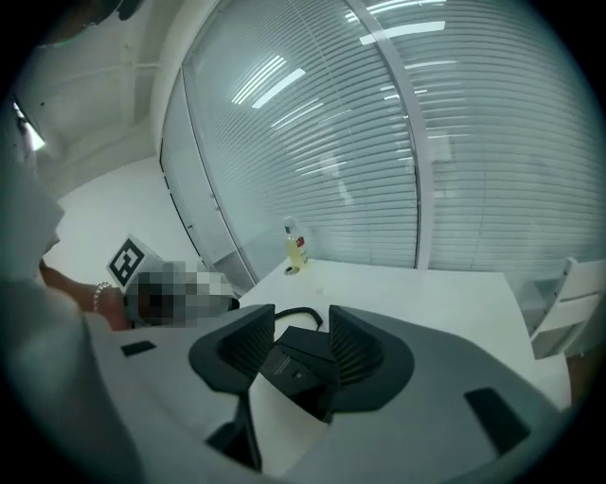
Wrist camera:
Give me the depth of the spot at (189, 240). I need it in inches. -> around 88.7 in
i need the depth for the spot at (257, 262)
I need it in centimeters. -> around 95.4 cm
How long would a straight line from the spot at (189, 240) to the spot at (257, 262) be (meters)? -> around 2.217 m
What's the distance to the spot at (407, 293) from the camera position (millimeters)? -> around 295 mm
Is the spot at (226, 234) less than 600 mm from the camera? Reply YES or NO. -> NO
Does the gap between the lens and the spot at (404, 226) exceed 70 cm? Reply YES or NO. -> NO
